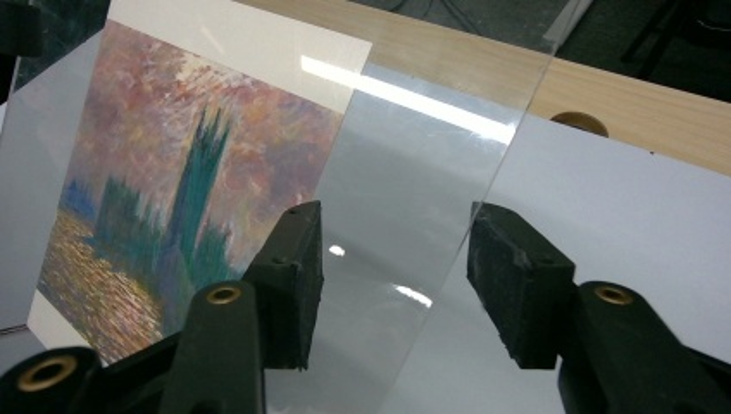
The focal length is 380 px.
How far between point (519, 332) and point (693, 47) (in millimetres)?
1504

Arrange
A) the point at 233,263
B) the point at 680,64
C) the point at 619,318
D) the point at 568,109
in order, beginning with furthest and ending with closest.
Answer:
the point at 680,64 → the point at 568,109 → the point at 233,263 → the point at 619,318

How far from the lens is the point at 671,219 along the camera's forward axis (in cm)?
24.9

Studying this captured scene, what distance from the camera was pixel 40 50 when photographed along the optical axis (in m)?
0.177

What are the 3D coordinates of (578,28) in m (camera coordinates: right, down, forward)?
(0.710, -0.592, 1.237)

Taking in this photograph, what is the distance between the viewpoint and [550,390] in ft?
0.700

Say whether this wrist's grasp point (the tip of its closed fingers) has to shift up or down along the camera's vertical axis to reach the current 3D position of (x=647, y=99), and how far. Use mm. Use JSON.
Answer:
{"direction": "up", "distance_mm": 101}

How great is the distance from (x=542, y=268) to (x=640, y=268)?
22.2 centimetres

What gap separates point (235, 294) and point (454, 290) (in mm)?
208

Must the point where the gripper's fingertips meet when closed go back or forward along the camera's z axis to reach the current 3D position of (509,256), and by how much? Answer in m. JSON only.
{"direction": "back", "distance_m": 0.034}

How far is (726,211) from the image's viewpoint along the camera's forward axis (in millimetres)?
247

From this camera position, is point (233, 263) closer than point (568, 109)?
Yes

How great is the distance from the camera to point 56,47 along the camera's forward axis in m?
0.180

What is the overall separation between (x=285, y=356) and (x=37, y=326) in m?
0.199

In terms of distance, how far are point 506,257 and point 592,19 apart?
4.987ft

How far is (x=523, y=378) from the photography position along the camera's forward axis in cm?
21.8

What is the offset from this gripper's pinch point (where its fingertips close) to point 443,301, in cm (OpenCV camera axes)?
(4.3, 5.6, 13.4)

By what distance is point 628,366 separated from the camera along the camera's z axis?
5.2 centimetres

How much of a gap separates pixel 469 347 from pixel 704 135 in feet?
0.864

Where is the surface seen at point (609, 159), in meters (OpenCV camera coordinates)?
(0.181, -0.035, 0.276)

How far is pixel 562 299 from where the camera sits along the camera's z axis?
0.236 feet

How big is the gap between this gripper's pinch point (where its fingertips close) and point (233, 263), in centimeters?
5.2

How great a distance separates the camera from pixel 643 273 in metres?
0.236

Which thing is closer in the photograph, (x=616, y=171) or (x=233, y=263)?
(x=233, y=263)

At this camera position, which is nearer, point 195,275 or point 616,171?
point 195,275

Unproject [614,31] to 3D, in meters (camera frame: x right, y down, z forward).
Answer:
(0.811, -0.567, 1.207)

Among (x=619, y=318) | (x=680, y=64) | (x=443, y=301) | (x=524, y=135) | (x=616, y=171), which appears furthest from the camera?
(x=680, y=64)
